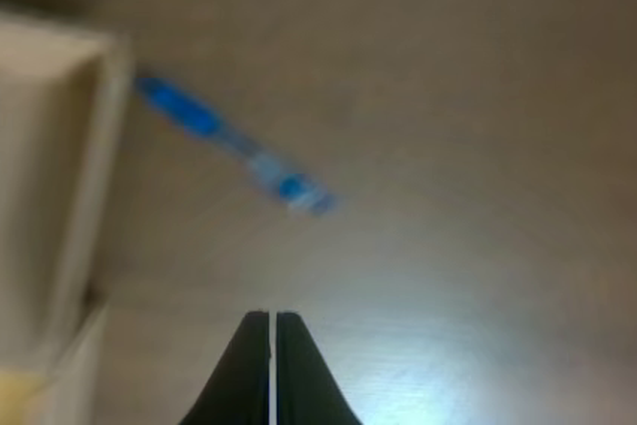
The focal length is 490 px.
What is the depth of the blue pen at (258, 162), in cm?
30.7
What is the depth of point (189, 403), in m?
0.307
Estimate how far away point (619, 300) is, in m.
0.344
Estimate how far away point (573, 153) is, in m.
0.335
